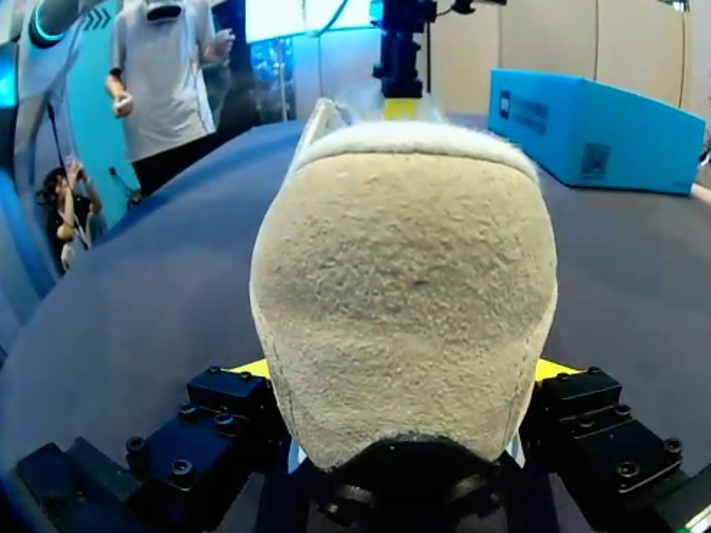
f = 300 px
[request] How far does the camera sit from the surface at [582, 144], in meters? Digits only.
[reply] 0.265
[request] Find the depth of the surface at [509, 124]. In meters, please. Digits only.
[reply] 0.457
[request] Based on this photo, what's the distance between the surface at [237, 341] and the surface at [336, 88], in meters? Digits only.
[reply] 2.072
[request] Tell me the distance between the camera and the surface at [259, 39]. In meters, please. Digits only.
[reply] 1.372
